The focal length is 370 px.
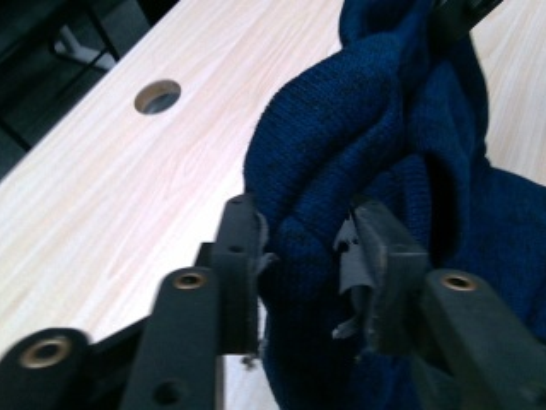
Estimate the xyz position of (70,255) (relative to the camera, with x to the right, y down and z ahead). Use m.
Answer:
(-0.159, 0.040, 0.288)

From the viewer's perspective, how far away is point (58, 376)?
0.168ft

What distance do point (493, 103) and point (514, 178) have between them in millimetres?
83

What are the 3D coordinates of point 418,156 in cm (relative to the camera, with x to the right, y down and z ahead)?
(4.0, -1.3, 10.3)

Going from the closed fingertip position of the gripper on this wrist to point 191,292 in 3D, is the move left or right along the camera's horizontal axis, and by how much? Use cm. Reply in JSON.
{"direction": "left", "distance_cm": 2.3}

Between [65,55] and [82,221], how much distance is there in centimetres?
157.0

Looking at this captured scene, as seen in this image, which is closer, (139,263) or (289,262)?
(289,262)

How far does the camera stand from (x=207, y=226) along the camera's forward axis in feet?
0.918

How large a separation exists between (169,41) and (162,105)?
0.098 metres

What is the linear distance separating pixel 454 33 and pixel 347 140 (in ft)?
0.272

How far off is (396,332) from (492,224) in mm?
198

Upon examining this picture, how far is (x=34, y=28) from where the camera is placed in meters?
0.971

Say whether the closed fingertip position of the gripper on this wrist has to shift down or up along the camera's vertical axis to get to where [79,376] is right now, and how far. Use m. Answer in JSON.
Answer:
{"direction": "down", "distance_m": 0.018}

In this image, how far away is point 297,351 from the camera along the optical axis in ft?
0.309

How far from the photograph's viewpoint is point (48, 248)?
0.295 meters

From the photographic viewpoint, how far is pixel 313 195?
0.092m

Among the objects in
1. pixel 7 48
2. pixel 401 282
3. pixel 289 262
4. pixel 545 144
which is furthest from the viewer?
pixel 7 48

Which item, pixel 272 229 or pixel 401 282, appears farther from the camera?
pixel 272 229

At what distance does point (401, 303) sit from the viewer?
0.225 feet

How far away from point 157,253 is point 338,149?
214 mm

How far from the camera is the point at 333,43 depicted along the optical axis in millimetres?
367

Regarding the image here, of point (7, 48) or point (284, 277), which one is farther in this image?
point (7, 48)

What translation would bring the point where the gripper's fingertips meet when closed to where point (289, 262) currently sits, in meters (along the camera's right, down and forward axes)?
(-0.005, 0.006, -0.025)

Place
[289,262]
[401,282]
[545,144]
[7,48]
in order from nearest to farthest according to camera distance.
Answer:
[401,282], [289,262], [545,144], [7,48]

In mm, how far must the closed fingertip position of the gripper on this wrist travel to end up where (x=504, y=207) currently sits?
185

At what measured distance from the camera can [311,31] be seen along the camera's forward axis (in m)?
0.385

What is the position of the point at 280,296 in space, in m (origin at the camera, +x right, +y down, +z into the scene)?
(0.002, 0.022, 0.090)
